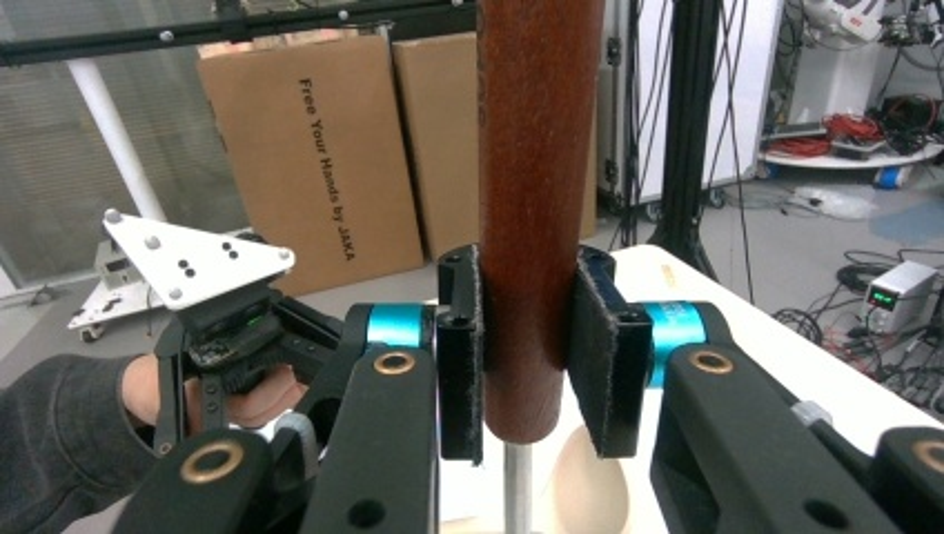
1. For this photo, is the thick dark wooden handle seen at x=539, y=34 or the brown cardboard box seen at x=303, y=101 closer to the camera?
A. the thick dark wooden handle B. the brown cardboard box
A.
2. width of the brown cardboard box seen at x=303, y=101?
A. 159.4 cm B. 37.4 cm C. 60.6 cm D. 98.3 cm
C.
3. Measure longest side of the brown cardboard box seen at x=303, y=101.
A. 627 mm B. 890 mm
B.
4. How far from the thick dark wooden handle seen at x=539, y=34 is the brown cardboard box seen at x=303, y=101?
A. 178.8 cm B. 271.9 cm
A.
